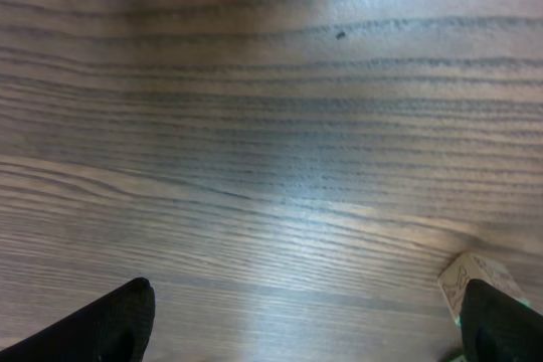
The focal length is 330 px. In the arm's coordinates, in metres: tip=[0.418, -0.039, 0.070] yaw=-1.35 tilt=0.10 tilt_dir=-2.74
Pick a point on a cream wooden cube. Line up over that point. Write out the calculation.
Cream wooden cube: at (473, 266)
Where the gripper would land: (299, 167)
Gap right in the picture ≈ 0.098 m
Gap up in the picture ≈ -0.059 m
Picture right, in the arm's axes = (cos(yaw), sin(yaw)) = (cos(-1.35), sin(-1.35)) = (0.219, -0.976)
Picture up, in the arm's axes = (-sin(yaw), cos(yaw)) = (0.976, 0.219)
Move = gap right × picture right + gap up × picture up = 0.098 × (0.219, -0.976) + (-0.059) × (0.976, 0.219) = (-0.036, -0.109) m
Goal = tip + move = (0.418, -0.039) + (-0.036, -0.109) = (0.382, -0.148) m
Length of the move = √((-0.036)² + (-0.109)²) = 0.115 m
Lined up before moving (within 0.02 m)? 0.115 ≥ 0.02, so no
